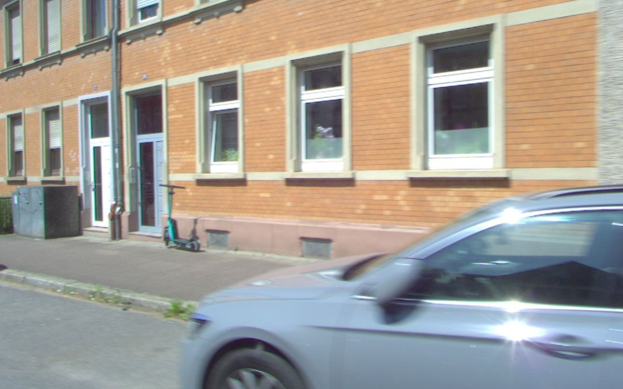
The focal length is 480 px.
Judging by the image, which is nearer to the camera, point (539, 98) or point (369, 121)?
point (539, 98)

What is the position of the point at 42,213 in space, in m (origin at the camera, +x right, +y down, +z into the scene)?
(-6.54, 0.44, 11.91)

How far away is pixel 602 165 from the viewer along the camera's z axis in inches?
219

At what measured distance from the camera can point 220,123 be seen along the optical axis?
10.2m

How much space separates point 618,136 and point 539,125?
876 mm

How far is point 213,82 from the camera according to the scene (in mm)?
9567

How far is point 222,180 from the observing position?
9343 millimetres

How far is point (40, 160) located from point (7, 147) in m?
2.32

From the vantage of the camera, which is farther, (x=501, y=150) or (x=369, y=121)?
(x=369, y=121)

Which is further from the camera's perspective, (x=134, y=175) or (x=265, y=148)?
(x=134, y=175)

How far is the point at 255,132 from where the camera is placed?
8870 mm

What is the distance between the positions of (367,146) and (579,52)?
124 inches

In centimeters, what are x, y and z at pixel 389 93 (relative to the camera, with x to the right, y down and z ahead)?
(120, -149, 719)

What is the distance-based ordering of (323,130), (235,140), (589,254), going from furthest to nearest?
(235,140) > (323,130) > (589,254)

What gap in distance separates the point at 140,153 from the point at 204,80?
9.33ft

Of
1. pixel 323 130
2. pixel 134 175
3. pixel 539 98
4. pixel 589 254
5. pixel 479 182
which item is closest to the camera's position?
pixel 589 254

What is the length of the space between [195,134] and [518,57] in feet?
21.0

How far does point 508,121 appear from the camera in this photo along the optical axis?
615 cm

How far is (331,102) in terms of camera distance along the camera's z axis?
8.09m

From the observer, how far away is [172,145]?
10.3 metres

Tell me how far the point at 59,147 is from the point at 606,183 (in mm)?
13542

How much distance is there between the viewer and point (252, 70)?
8863mm

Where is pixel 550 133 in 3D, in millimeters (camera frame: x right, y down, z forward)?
(3008, -734, 5861)
